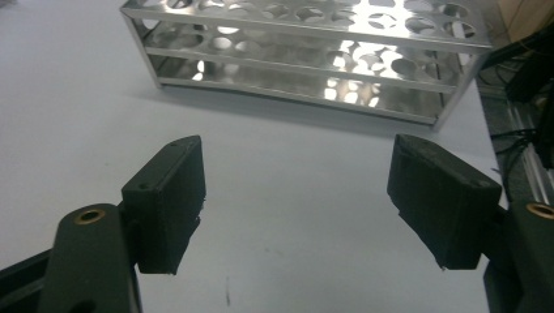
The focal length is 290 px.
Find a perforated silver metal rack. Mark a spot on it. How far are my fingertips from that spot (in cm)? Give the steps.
Where the fingertips would meet: at (299, 173), depth ≈ 11.2 cm
Perforated silver metal rack: at (307, 55), depth ≈ 20.3 cm
Forward = object depth - fingertip depth = 20.3 - 11.2 = 9.1 cm
Right of the fingertips ≈ 1.3 cm
Down from the fingertips ≈ -7.9 cm
Distance = sqrt(forward^2 + right^2 + down^2) = sqrt(9.1^2 + 1.3^2 + (-7.9)^2) = 12.1 cm
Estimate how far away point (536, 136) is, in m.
1.04
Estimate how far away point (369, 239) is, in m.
0.17
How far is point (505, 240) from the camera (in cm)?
6.6
